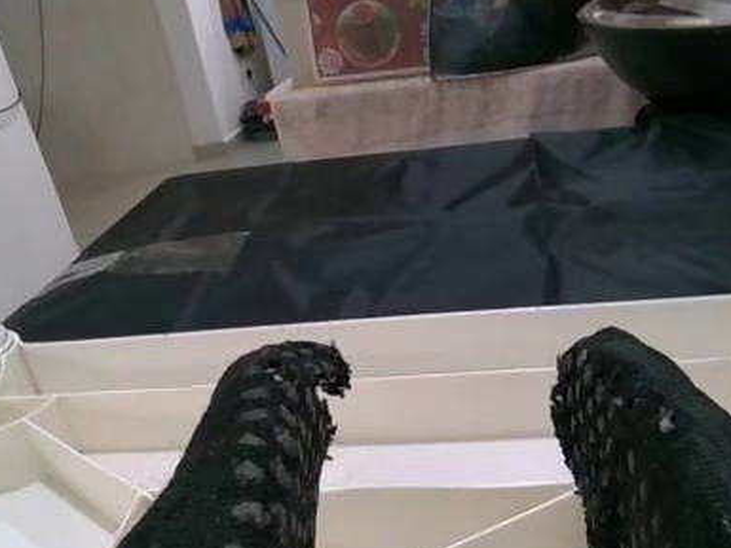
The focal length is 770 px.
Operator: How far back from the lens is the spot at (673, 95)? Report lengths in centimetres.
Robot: The camera is 72.2 cm from the spot at (673, 95).
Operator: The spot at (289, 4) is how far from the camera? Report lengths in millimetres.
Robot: 1085 mm from the camera.
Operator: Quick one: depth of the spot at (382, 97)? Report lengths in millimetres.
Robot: 1068 mm from the camera.
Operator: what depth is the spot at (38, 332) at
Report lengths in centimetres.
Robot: Around 50.2 cm.
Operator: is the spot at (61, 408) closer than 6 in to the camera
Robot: no
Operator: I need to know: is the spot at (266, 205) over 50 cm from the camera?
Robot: yes
